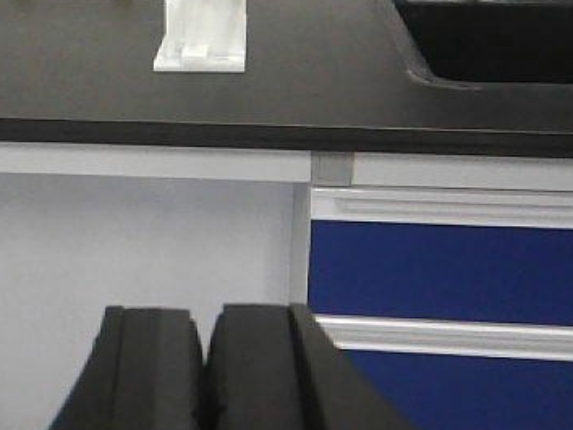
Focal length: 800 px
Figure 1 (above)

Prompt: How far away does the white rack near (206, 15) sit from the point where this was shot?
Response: 83.6 centimeters

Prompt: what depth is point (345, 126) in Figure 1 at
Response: 71.8 centimeters

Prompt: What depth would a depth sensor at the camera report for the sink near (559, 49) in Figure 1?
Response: 121.7 centimeters

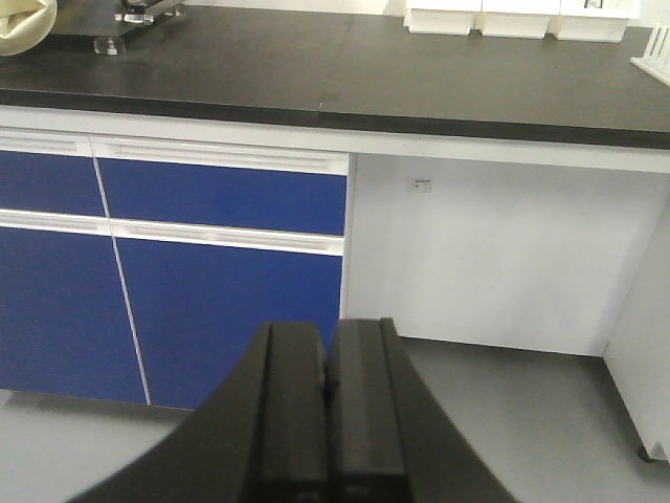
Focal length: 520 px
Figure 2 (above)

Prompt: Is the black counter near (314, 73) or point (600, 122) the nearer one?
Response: Point (600, 122)

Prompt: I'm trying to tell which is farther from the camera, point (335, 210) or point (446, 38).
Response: Point (446, 38)

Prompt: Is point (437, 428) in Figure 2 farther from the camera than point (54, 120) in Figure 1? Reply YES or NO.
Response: NO

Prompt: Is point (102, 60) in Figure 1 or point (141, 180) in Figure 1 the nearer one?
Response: Point (102, 60) in Figure 1

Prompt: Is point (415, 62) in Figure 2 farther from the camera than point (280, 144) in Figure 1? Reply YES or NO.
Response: YES

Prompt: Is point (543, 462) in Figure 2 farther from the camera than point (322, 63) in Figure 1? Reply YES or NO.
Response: YES

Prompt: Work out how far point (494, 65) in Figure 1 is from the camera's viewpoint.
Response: 122.7 centimeters

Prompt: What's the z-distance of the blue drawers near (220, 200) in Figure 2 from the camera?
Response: 81.7 centimeters

